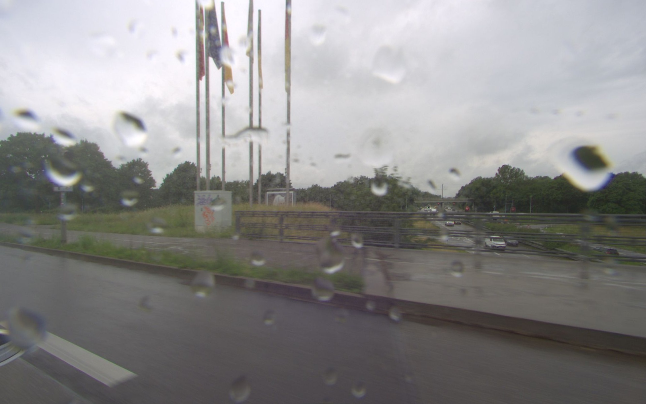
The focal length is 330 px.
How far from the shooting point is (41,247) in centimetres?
1225

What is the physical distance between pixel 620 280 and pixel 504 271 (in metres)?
1.84

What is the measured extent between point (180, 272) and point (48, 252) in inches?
267

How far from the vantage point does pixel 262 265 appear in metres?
7.21

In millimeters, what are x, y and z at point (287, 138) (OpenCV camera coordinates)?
(-3063, -5622, 27799)

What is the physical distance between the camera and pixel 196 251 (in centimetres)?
809

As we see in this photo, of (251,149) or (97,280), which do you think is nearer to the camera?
(97,280)

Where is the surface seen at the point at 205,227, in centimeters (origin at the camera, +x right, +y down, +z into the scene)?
(-592, 92, 1654)

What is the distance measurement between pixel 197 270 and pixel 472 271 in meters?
5.92

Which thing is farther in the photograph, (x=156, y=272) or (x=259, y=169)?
(x=259, y=169)

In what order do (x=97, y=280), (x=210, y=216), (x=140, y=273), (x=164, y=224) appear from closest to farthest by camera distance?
(x=97, y=280), (x=140, y=273), (x=210, y=216), (x=164, y=224)

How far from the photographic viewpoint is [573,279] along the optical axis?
19.5 ft

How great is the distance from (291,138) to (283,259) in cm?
2099

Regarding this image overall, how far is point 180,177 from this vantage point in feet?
250

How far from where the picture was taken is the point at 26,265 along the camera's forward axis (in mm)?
8664

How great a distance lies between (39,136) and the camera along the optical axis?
166ft

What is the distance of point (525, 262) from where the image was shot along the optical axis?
7574mm

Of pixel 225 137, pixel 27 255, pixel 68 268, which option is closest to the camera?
pixel 68 268

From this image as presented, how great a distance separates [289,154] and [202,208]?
1252 centimetres

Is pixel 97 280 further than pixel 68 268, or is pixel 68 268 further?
pixel 68 268

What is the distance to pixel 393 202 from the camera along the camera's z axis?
13.6 m

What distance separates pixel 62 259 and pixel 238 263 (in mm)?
6356

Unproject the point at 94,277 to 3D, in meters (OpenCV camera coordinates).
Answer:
(-4.97, 1.45, 7.17)
